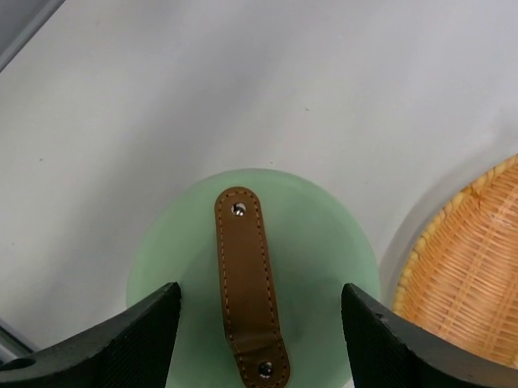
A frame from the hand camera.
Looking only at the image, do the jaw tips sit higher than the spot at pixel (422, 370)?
yes

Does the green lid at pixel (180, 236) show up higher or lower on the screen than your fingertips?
higher

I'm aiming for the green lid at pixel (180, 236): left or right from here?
left

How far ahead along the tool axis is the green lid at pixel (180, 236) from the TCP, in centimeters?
2.8

